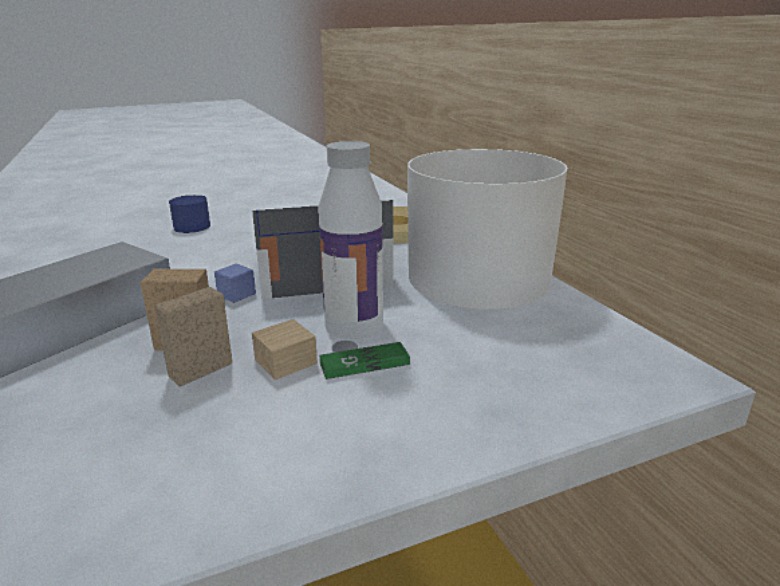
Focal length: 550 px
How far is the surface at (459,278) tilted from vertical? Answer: Approx. 1°.
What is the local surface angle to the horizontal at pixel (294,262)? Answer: Approx. 90°.
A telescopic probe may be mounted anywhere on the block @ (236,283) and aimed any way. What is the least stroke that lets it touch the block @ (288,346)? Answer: Approx. 3.7 in.
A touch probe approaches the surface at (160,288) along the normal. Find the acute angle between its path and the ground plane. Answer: Approx. 2°.
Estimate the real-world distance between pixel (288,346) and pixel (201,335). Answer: Approx. 2.3 in.
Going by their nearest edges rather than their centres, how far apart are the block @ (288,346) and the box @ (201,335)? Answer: Approx. 0.6 in.
